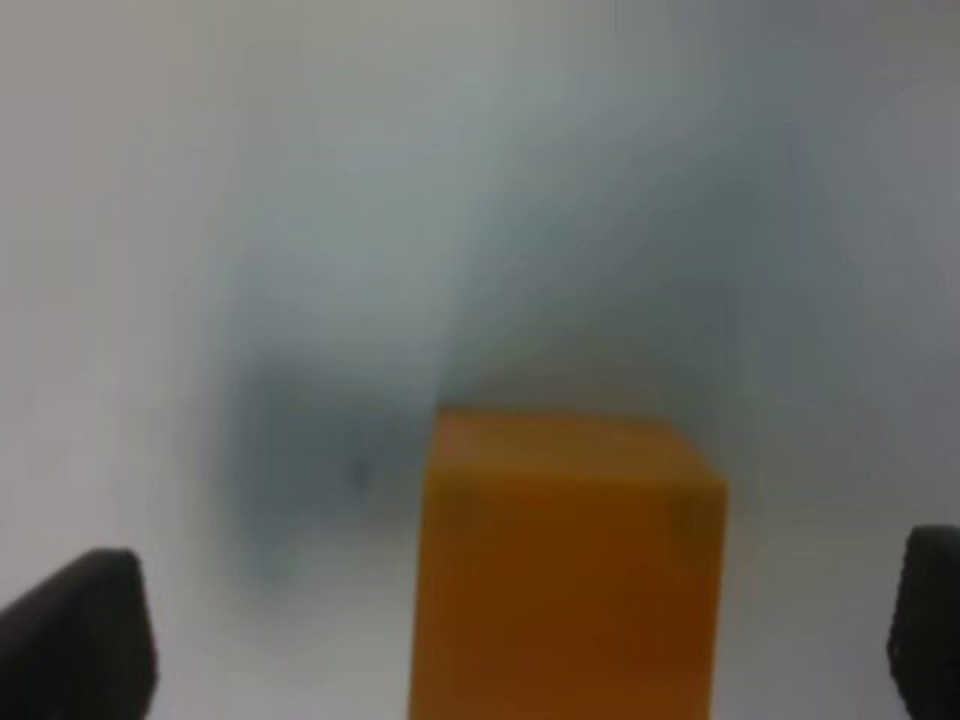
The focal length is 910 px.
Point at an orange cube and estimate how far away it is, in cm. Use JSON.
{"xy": [572, 536], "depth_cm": 11.3}
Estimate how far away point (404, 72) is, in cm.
15.2
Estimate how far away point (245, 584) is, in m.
0.16
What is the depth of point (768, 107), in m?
0.16
